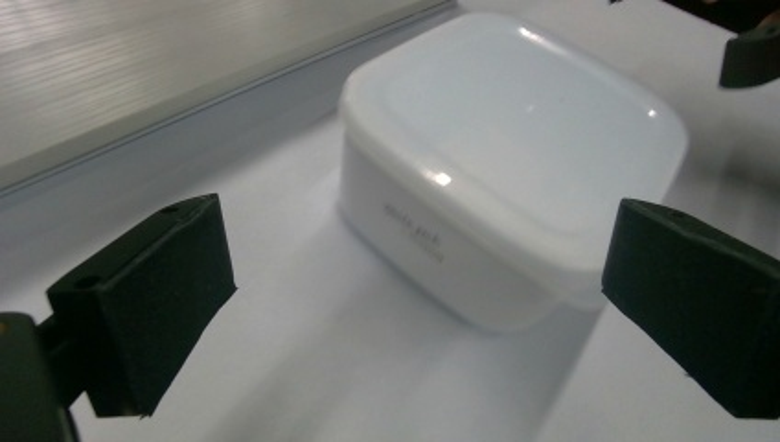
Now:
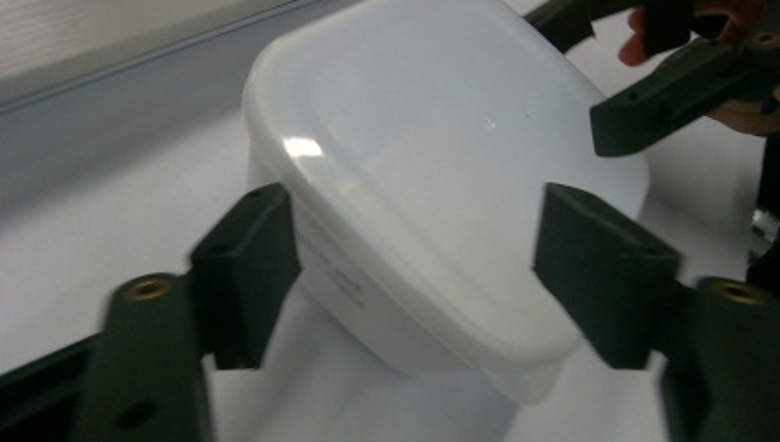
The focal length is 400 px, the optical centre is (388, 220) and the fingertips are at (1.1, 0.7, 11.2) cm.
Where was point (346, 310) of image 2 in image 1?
[426, 268]
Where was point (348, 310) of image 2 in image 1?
[428, 268]
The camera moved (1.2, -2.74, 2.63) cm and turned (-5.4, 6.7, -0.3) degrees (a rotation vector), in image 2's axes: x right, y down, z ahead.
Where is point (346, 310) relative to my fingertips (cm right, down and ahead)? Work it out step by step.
Match in image 1: (426, 268)
Lens distortion: small
Corrected for the turn = (426, 268) rotated by (5.4, -6.7, 0.3) degrees = (379, 230)
Shift in y = 230 - 310 = -80 px
Pixels from centre = 230 - 220 = 10 px
Depth = (focal length * move down - pixels from centre * move ahead) / shift = (400 * (-2.74) - 10 * 2.63) / (-80) = (-1096 - 26.3) / (-80) = -1122.3 / (-80) = 14.0 cm
Right of the camera = (x - centre x) * depth / focal length = (346 - 388) * 14.0 / 400 = -1.5 cm
Down from the camera = (y - centre y) * depth / focal length = (310 - 220) * 14.0 / 400 = 3.1 cm
From the fingertips = (right, down, depth) - fingertips = (-1.5, 3.1, 14.0) - (1.1, 0.7, 11.2) = (-2.6, 2.4, 2.8) cm
Between the fingers? no
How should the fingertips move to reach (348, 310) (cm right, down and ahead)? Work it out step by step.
Match in image 1: (428, 268)
Lens distortion: small
Corrected for the turn = (428, 268) rotated by (5.4, -6.7, 0.3) degrees = (381, 230)
Shift in y = 230 - 310 = -80 px
Pixels from centre = 230 - 220 = 10 px
Depth = (focal length * move down - pixels from centre * move ahead) / shift = (400 * (-2.74) - 10 * 2.63) / (-80) = (-1096 - 26.3) / (-80) = -1122.3 / (-80) = 14.0 cm
Right of the camera = (x - centre x) * depth / focal length = (348 - 388) * 14.0 / 400 = -1.4 cm
Down from the camera = (y - centre y) * depth / focal length = (310 - 220) * 14.0 / 400 = 3.1 cm
From the fingertips = (right, down, depth) - fingertips = (-1.4, 3.1, 14.0) - (1.1, 0.7, 11.2) = (-2.5, 2.4, 2.8) cm
Between the fingers? no
